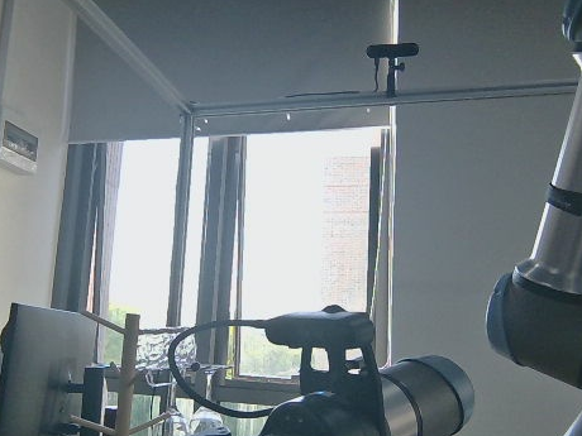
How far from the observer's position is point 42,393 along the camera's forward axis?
1067mm

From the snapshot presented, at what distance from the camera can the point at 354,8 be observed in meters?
2.930

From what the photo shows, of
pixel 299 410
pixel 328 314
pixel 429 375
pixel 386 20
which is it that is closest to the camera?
pixel 299 410

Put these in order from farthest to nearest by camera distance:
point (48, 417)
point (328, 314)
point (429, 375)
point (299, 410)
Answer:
point (48, 417), point (429, 375), point (328, 314), point (299, 410)

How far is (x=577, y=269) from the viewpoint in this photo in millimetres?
591

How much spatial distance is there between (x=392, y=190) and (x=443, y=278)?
1.438 ft

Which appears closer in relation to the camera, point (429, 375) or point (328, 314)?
point (328, 314)

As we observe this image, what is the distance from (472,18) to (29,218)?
2.256 meters

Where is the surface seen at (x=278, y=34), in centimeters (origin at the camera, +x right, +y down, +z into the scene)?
(-6.3, -91.0, 299.0)

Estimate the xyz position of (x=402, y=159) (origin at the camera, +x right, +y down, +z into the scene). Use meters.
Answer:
(0.480, -0.249, 2.596)

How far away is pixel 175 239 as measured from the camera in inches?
60.18

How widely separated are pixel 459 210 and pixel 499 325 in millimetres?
1935

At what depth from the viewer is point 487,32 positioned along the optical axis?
2659 mm

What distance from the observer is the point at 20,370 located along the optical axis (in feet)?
3.170

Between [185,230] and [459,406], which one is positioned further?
[185,230]

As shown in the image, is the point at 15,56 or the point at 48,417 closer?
the point at 48,417

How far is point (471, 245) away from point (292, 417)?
2176mm

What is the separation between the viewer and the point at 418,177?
2.569 meters

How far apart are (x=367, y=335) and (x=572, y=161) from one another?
295mm

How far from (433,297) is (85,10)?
180.6cm

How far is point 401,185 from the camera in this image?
8.450ft

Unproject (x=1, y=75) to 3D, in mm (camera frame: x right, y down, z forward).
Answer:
(-1306, -648, 2621)

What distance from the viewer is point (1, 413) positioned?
0.906m
